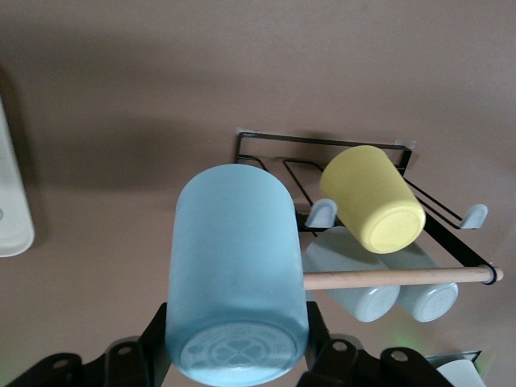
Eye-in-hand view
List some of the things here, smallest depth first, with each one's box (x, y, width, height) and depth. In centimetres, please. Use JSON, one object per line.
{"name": "yellow cup", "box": [321, 145, 104, 109], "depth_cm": 25.1}
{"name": "white plastic object", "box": [306, 198, 32, 30], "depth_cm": 26.9}
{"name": "white plastic object", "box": [460, 204, 29, 25], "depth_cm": 27.2}
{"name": "white plastic object", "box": [379, 243, 80, 79], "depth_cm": 31.0}
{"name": "black metal rack", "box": [234, 131, 266, 154], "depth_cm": 31.5}
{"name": "white plastic object", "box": [303, 227, 97, 95], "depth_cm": 32.6}
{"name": "white plastic object", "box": [0, 101, 35, 156], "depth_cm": 35.4}
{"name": "white plastic object", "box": [394, 139, 22, 11], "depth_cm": 41.7}

